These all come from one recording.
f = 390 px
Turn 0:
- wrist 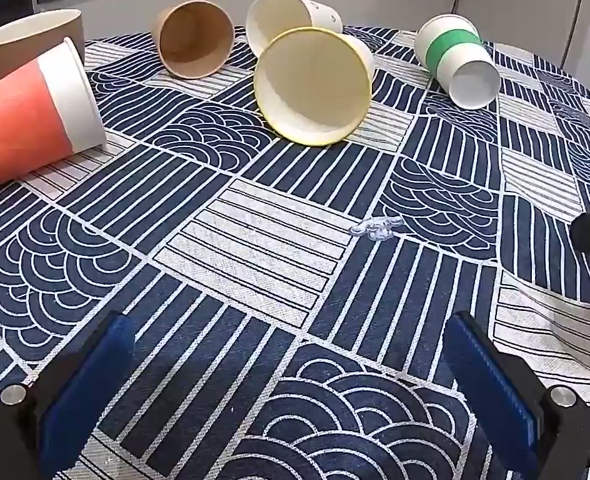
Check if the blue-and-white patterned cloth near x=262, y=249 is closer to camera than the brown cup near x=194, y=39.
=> yes
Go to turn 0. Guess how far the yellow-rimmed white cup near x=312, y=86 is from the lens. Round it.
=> 23 cm
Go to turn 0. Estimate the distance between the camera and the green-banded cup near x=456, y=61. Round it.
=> 29 cm
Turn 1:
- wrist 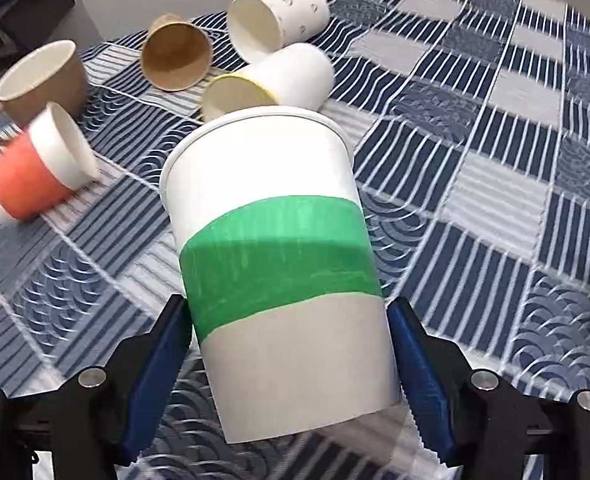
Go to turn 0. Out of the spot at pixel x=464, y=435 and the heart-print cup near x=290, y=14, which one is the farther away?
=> the heart-print cup near x=290, y=14
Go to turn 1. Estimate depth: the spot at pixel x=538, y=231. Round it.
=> 23 cm
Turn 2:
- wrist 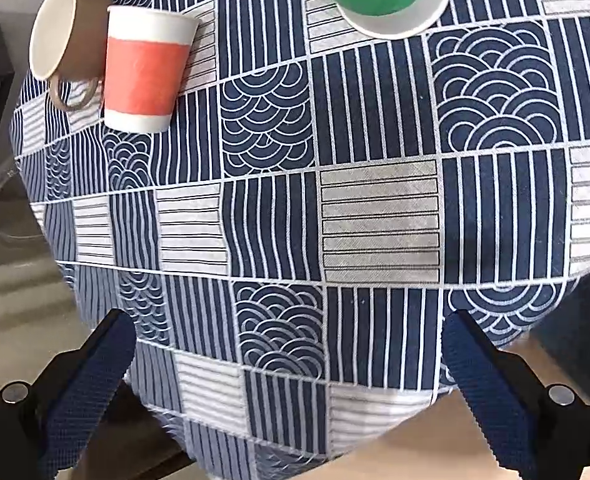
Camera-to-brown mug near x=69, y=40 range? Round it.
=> 25 cm
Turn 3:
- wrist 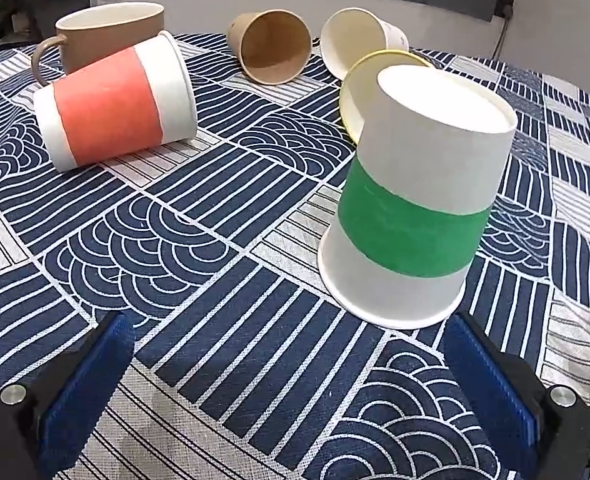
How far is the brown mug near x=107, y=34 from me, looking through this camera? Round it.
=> 24 cm
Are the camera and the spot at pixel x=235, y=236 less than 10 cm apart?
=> no
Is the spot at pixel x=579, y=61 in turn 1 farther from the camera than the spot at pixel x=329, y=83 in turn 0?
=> yes
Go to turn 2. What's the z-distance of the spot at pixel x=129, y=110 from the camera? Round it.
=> 25 cm
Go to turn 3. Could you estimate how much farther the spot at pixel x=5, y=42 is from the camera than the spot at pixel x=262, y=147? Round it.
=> 34 cm
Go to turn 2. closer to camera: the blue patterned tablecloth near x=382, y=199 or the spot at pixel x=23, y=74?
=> the blue patterned tablecloth near x=382, y=199
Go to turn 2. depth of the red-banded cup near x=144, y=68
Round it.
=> 23 cm
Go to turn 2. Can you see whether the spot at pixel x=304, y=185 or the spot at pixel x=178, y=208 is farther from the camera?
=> the spot at pixel x=178, y=208
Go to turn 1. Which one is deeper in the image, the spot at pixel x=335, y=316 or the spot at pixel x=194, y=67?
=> the spot at pixel x=194, y=67
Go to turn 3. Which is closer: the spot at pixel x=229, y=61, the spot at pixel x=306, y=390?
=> the spot at pixel x=306, y=390
